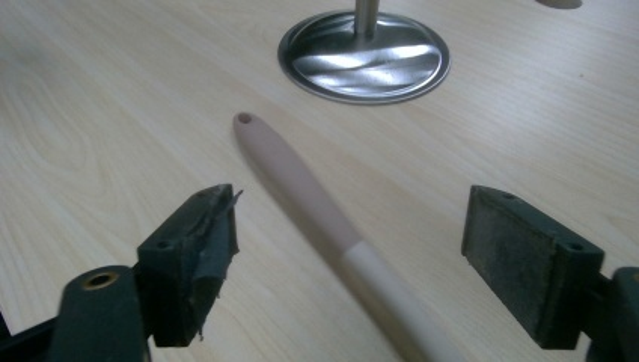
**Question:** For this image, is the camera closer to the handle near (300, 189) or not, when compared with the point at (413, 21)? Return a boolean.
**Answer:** True

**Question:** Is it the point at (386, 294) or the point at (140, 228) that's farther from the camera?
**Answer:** The point at (140, 228).

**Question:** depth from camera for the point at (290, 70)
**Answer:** ~27 cm.

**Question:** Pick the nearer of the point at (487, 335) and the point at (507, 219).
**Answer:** The point at (507, 219).

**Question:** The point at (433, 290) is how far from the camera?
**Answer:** ~16 cm.

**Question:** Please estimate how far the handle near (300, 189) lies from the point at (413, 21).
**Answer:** ~22 cm.

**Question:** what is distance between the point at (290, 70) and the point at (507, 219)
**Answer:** ~22 cm.

